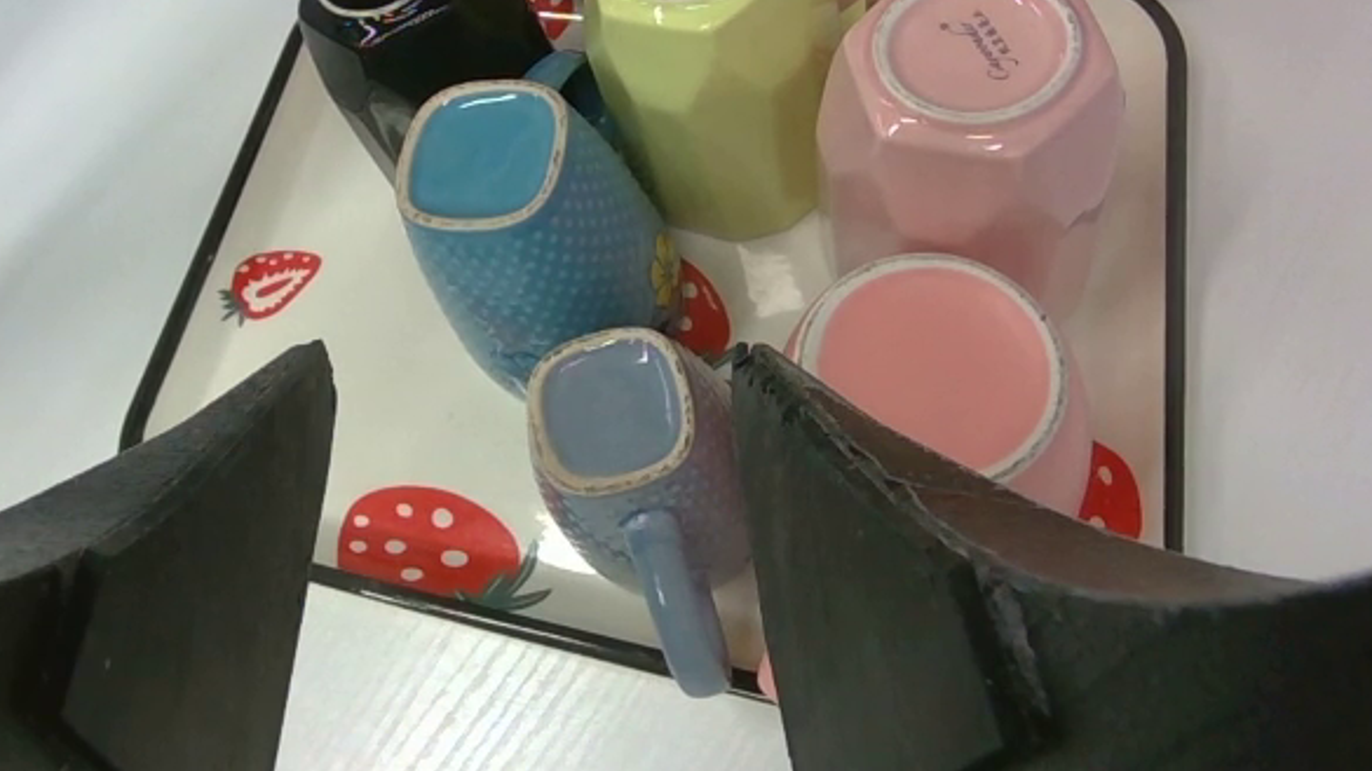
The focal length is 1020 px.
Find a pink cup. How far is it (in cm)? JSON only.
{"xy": [976, 92], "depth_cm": 24.2}
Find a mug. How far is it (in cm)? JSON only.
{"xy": [629, 399], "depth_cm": 25.5}
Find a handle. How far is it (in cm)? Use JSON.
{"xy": [671, 584], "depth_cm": 25.5}
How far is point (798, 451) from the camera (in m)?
0.110
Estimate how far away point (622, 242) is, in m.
0.301
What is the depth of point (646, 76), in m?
0.296
